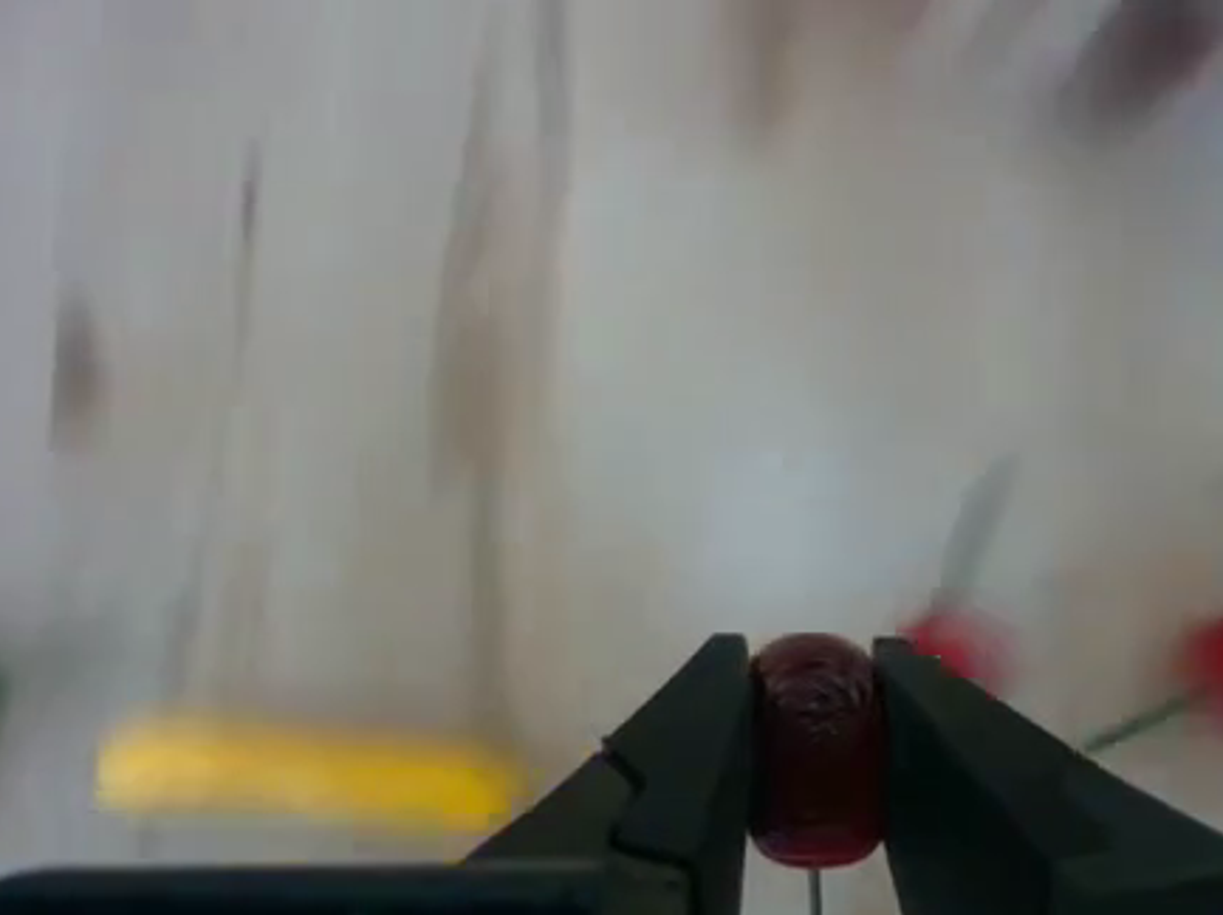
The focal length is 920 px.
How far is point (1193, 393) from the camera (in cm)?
18.1
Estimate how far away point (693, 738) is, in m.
0.08
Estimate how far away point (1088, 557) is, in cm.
17.6
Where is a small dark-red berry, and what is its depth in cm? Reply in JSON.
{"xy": [814, 749], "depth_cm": 9.5}
